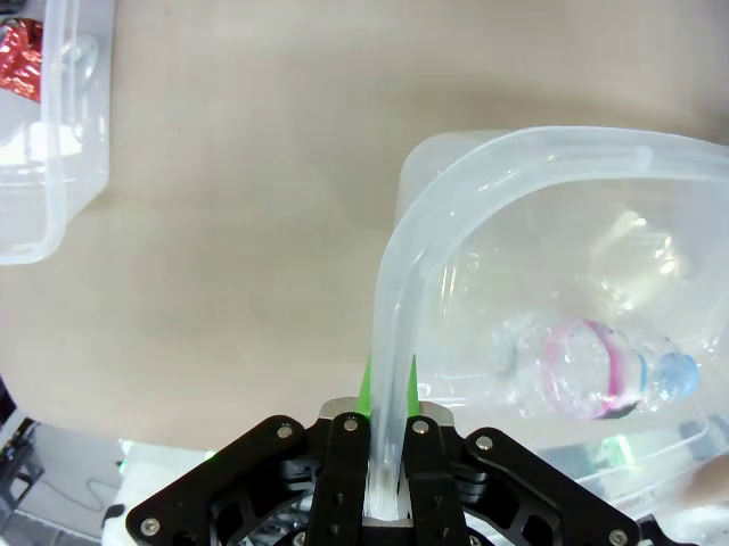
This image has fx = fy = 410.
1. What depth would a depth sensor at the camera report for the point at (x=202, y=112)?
The estimated depth of the point at (x=202, y=112) from the camera is 264 millimetres.
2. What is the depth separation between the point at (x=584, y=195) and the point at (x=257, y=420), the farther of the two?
From the viewpoint, the point at (x=257, y=420) is farther than the point at (x=584, y=195) by approximately 133 millimetres.
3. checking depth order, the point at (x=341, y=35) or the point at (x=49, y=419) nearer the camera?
Of the point at (x=49, y=419) and the point at (x=341, y=35), the one nearer the lens is the point at (x=341, y=35).
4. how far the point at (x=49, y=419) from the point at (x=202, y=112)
distance from the point at (x=49, y=419) to the point at (x=202, y=112) is roughly 445 millimetres
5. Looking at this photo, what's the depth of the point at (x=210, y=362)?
The distance from the camera to the point at (x=210, y=362) is 358 millimetres.
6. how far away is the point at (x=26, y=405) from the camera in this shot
The camera sees the point at (x=26, y=405) at a depth of 396 millimetres.
